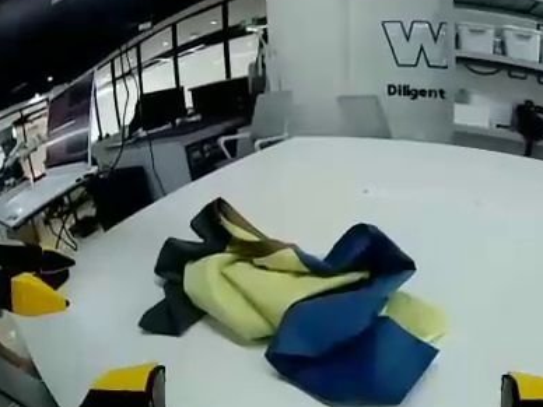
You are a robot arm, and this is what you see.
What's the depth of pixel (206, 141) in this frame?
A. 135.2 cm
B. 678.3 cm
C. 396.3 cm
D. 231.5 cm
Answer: D
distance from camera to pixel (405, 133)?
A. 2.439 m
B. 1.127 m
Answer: A
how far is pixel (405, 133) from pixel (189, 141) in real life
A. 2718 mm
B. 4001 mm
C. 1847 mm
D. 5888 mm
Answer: C
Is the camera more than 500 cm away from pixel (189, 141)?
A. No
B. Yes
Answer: A
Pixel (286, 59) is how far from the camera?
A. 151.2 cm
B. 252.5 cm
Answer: B
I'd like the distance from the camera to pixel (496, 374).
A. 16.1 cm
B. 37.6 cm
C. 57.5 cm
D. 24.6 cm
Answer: A
